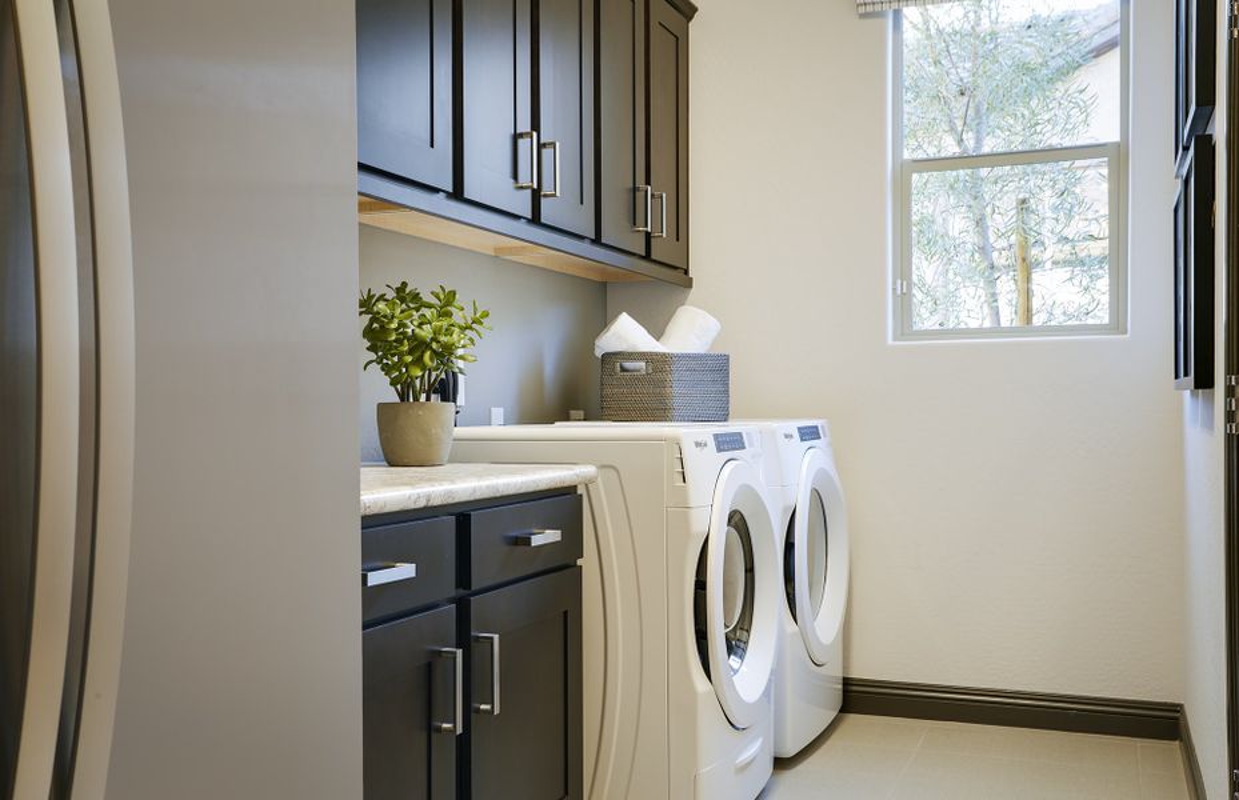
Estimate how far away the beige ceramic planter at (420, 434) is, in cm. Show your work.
Edges: (376, 426), (455, 426)
Actual size ≈ 16.6 cm
Size in pixels = 455 - 376 = 79 px
Focal length ≈ 1090 px
Distance from the camera = focal length · actual size / size in pixels = 1090 · 16.6 / 79 = 229.0 cm
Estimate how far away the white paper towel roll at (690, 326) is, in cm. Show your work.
Edges: (701, 308), (675, 352)
Actual size ≈ 16.4 cm
Size in pixels = √((701 - 675)² + (352 - 308)²) = 51 px
Distance from the camera = focal length · actual size / size in pixels = 1090 · 16.4 / 51 = 350.5 cm
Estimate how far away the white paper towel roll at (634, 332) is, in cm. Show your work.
Edges: (594, 354), (666, 348)
Actual size ≈ 21.9 cm
Size in pixels = √((666 - 594)² + (354 - 348)²) = 72 px
Distance from the camera = focal length · actual size / size in pixels = 1090 · 21.9 / 72 = 331.5 cm
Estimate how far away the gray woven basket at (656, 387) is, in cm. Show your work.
Edges: (598, 385), (730, 387)
Actual size ≈ 39.4 cm
Size in pixels = √((730 - 598)² + (387 - 385)²) = 132 px
Distance from the camera = focal length · actual size / size in pixels = 1090 · 39.4 / 132 = 325.3 cm
